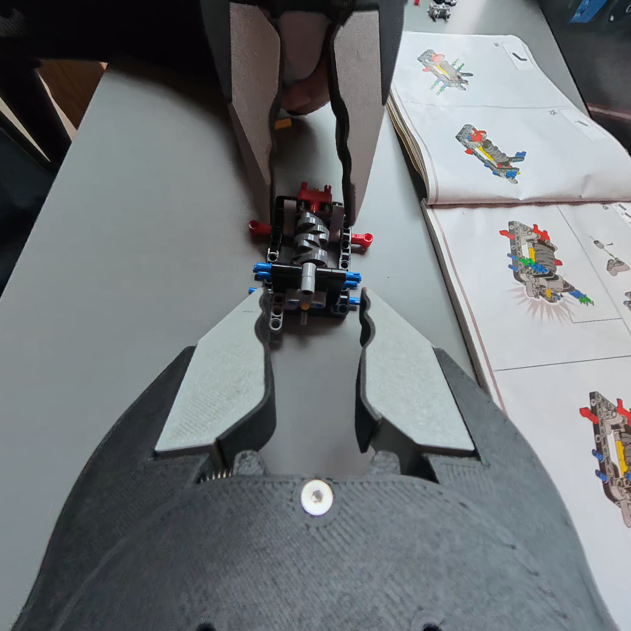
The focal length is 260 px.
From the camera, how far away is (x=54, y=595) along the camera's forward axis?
0.136ft

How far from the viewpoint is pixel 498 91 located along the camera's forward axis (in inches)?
10.88

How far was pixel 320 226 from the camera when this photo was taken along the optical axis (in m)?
0.161

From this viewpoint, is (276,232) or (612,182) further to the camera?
(612,182)

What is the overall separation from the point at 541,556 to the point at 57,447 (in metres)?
0.193

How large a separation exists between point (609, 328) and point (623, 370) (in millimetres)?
29

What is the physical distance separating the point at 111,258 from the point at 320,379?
159 millimetres

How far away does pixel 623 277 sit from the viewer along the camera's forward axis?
0.198 meters

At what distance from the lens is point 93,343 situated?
15.4cm

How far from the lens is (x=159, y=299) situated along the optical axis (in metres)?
0.168

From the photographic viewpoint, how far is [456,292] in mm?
182

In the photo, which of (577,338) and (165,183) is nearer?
(577,338)

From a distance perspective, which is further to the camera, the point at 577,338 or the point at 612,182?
the point at 612,182

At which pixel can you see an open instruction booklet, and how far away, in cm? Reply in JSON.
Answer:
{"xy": [532, 300], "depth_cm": 18.5}

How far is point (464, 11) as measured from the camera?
1.117 ft

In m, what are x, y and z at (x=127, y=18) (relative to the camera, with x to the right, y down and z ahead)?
(-0.165, -0.261, 0.233)

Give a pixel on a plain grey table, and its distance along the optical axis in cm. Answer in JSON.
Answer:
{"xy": [143, 191], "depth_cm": 19.8}

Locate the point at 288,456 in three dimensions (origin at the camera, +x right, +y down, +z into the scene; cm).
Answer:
(-1.4, 7.5, 14.1)

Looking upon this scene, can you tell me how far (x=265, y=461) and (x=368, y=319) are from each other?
0.310 ft
